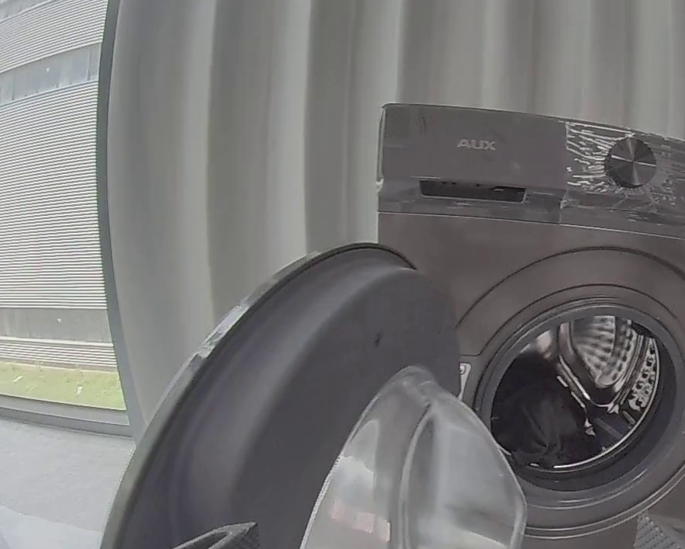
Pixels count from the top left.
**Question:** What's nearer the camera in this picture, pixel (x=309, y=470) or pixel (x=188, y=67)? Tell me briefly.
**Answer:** Of pixel (x=309, y=470) and pixel (x=188, y=67), nearest the camera position is pixel (x=309, y=470).

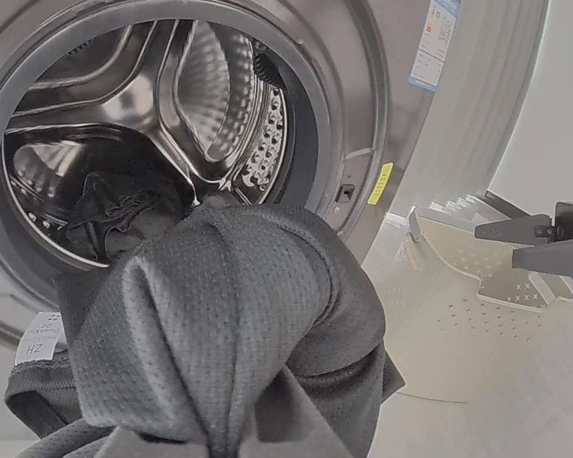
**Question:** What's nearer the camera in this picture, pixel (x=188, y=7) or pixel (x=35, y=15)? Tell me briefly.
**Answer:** Of pixel (x=188, y=7) and pixel (x=35, y=15), nearest the camera position is pixel (x=35, y=15).

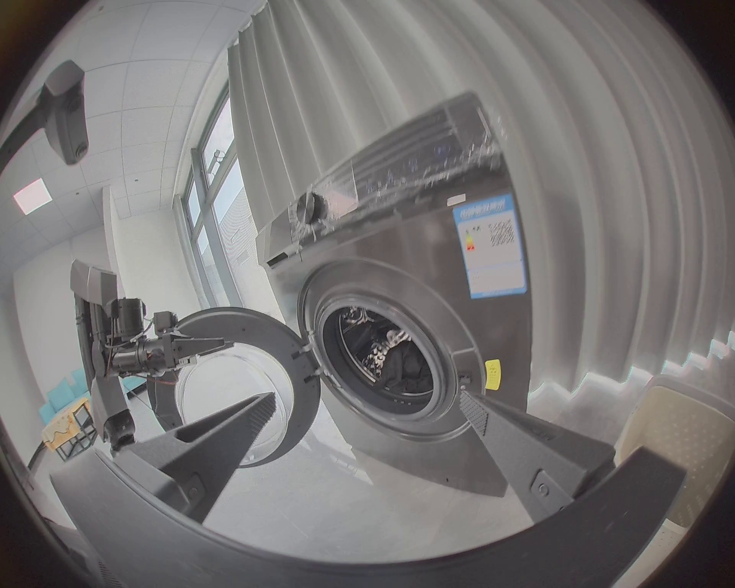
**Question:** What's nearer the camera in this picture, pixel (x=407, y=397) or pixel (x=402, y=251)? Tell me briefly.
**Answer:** Of pixel (x=407, y=397) and pixel (x=402, y=251), nearest the camera position is pixel (x=402, y=251).

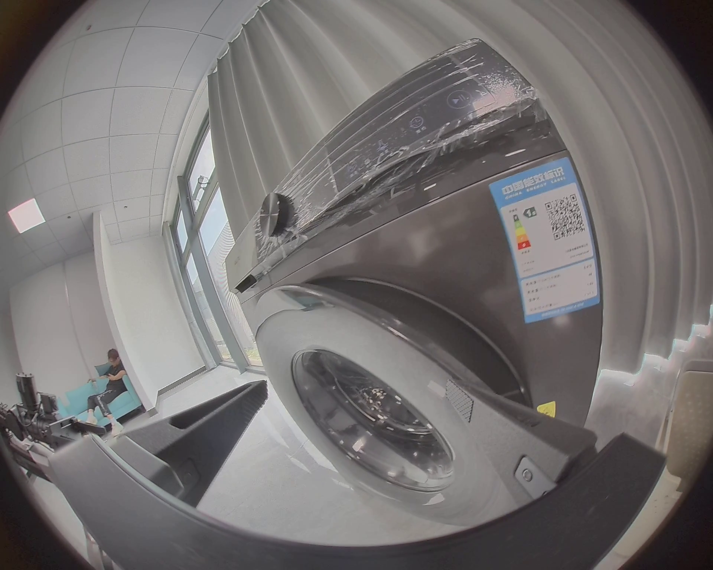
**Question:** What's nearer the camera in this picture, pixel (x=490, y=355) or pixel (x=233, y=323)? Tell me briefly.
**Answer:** Of pixel (x=490, y=355) and pixel (x=233, y=323), nearest the camera position is pixel (x=490, y=355).

